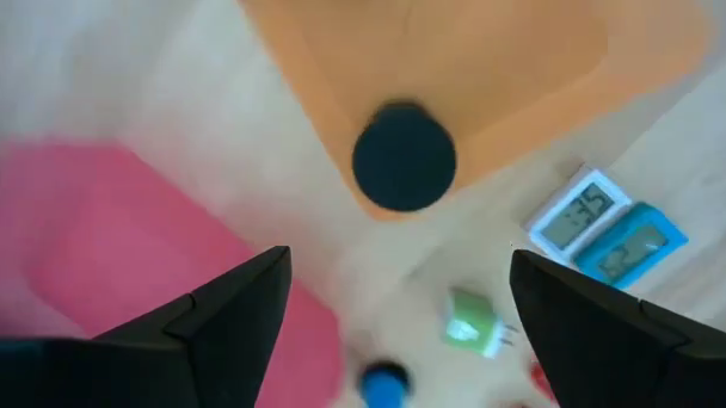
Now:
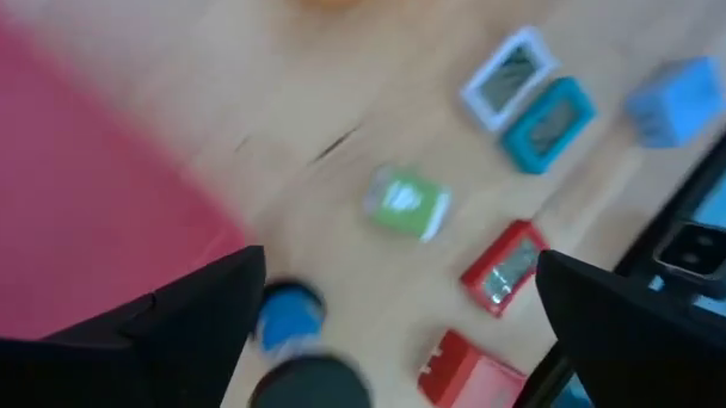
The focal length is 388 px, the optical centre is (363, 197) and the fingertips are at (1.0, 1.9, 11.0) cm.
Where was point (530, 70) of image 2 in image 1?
[602, 207]
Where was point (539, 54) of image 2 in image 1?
[611, 192]
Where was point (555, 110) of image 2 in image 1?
[634, 239]
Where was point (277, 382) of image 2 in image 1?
out of view
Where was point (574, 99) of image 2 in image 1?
[658, 228]
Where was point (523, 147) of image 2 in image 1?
[595, 272]
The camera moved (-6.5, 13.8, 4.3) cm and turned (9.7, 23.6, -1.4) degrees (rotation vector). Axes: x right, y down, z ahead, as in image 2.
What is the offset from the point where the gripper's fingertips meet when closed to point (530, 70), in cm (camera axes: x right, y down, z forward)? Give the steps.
Match in image 1: (602, 207)
Lens distortion: small
Without the rotation = (602, 207) rotated by (-9.7, -23.6, 1.4) degrees = (419, 272)
Shift in y = 272 - 70 = 202 px
Pixels from centre = 272 - 197 = 75 px
Depth = (focal length * move down - pixels from centre * move ahead) / shift = (388 * 13.8 - 75 * 4.3) / 202 = (5354.4 - 322.5) / 202 = 5031.9 / 202 = 24.9 cm
Right of the camera: about 10.9 cm
Down from the camera: about -8.2 cm
Offset = (right, down, depth) - fingertips = (10.9, -8.2, 24.9) - (1.0, 1.9, 11.0) = (9.9, -10.1, 13.9) cm
Is that point where the fingertips would close? no
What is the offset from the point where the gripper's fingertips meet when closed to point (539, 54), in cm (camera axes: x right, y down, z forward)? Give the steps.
Match in image 1: (611, 192)
Lens distortion: small
Without the rotation = (611, 192) rotated by (-9.7, -23.6, 1.4) degrees = (425, 258)
Shift in y = 258 - 54 = 204 px
Pixels from centre = 258 - 197 = 61 px
Depth = (focal length * move down - pixels from centre * move ahead) / shift = (388 * 13.8 - 61 * 4.3) / 204 = (5354.4 - 262.3) / 204 = 5092.1 / 204 = 25.0 cm
Right of the camera: about 11.5 cm
Down from the camera: about -9.3 cm
Offset = (right, down, depth) - fingertips = (11.5, -9.3, 25.0) - (1.0, 1.9, 11.0) = (10.5, -11.2, 14.0) cm
Is that point where the fingertips would close? no
